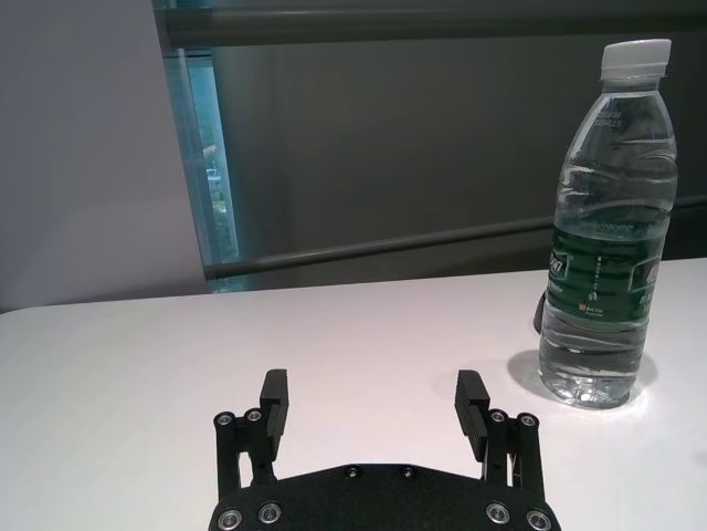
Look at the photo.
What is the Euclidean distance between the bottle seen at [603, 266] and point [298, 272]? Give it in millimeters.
Somewhere around 763 millimeters.
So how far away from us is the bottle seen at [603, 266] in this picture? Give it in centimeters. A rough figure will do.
The depth is 25 centimeters.
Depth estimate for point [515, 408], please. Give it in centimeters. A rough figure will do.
Looks like 30 centimeters.
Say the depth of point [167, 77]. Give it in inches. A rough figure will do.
It's about 18 inches away.
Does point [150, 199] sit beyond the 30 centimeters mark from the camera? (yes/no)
yes
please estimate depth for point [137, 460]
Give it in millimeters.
273 millimeters, roughly.
